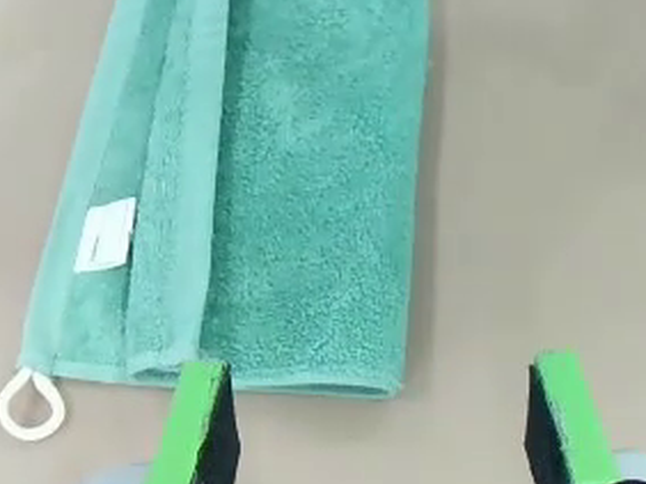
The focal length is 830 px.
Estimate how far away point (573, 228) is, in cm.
37.4
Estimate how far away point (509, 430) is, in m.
0.329
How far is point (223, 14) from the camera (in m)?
0.424
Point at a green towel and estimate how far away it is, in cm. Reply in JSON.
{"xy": [253, 108], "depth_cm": 40.7}
